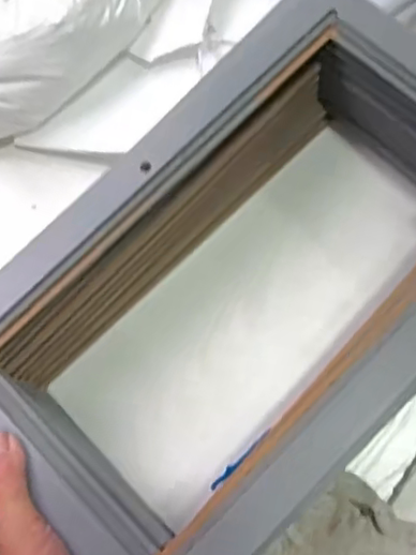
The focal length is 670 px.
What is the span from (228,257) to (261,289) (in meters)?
0.040

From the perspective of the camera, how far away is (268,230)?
0.596 meters

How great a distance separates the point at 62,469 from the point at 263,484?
5.14 inches

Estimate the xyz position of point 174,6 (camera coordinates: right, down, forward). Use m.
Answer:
(-0.030, -0.246, 0.622)

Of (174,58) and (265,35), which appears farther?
(174,58)

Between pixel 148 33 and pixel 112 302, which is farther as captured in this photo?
pixel 148 33

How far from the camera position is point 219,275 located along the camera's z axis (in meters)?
0.576

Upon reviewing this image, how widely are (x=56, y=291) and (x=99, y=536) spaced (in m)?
0.174

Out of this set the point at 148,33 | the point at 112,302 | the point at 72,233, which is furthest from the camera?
the point at 148,33

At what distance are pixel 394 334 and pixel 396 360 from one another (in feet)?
0.054

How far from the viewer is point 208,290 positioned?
22.40 inches

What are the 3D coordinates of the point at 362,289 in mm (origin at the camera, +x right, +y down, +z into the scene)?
(134, 11, 573)

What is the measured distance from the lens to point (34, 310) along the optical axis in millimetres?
488

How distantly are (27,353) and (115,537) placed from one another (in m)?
0.166

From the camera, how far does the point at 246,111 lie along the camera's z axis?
52.2 centimetres

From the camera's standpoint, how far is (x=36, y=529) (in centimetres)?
40.4

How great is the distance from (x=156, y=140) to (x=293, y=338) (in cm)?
19.3

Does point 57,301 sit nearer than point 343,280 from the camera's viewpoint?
Yes

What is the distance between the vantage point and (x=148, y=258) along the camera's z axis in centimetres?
55.8

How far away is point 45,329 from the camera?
1.690 feet

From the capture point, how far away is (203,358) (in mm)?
549

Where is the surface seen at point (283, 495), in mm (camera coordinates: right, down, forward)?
(47, 136, 411)

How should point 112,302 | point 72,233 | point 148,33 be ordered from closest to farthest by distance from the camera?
point 72,233 < point 112,302 < point 148,33
